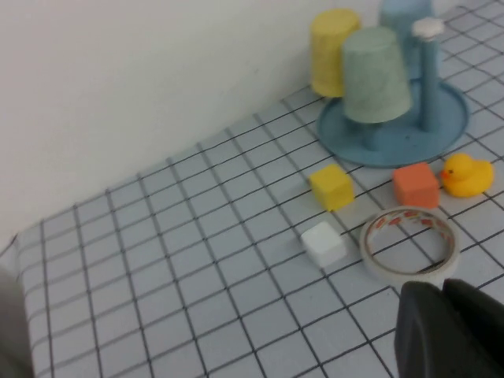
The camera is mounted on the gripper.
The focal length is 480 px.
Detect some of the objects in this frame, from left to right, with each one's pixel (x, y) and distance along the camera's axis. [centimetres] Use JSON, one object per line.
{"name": "white cube", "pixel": [324, 245], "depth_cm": 47.4}
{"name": "yellow cup", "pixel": [329, 31], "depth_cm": 53.2}
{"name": "yellow cube", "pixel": [331, 187], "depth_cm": 51.6}
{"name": "green cup", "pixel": [376, 83], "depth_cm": 50.7}
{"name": "orange cube", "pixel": [415, 185], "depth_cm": 48.9}
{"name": "white ring", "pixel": [436, 276], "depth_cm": 43.4}
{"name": "yellow rubber duck", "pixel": [462, 176], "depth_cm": 49.1}

